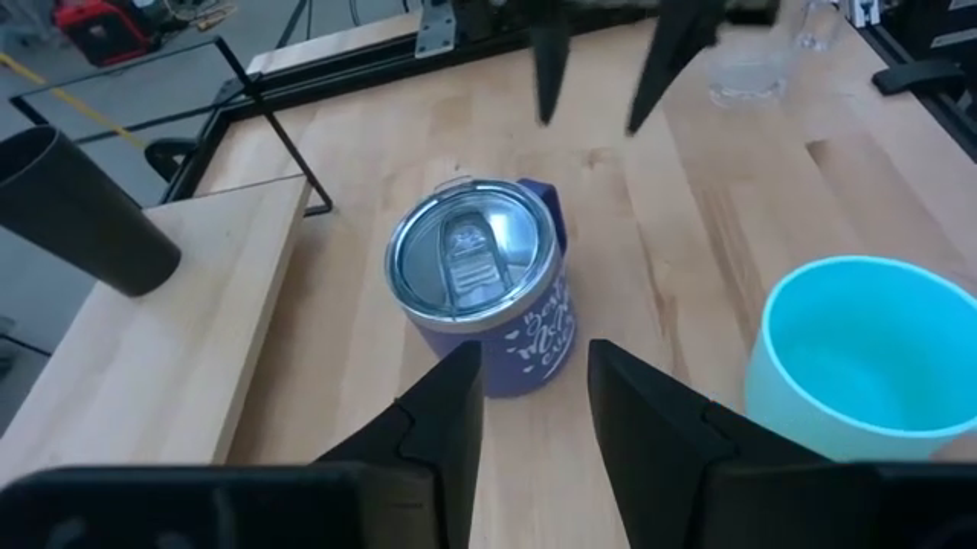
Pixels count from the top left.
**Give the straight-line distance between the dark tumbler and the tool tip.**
About 0.399 metres.

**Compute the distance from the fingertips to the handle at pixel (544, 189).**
It's 0.222 metres.

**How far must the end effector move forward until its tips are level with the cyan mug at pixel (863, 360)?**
0.139 metres ahead.

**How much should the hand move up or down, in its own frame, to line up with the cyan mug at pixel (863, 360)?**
The gripper should go 0.077 metres down.

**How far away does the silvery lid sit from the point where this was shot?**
The silvery lid sits about 0.281 metres away.

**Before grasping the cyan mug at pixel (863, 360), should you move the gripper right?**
yes

